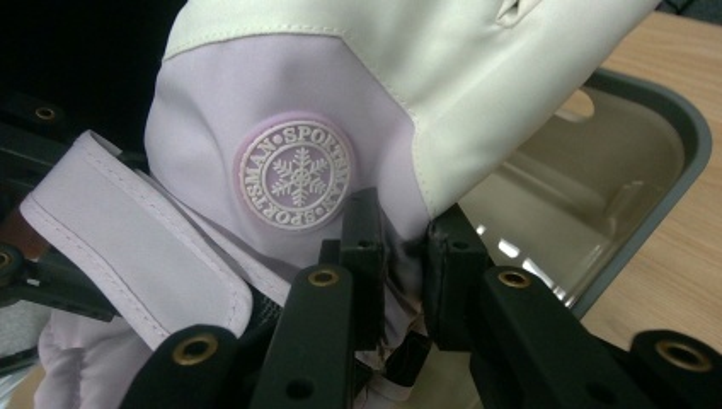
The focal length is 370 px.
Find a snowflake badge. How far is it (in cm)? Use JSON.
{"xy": [293, 164], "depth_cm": 8.4}
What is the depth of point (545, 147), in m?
0.246
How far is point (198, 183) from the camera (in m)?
0.086
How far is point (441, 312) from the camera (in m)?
0.080
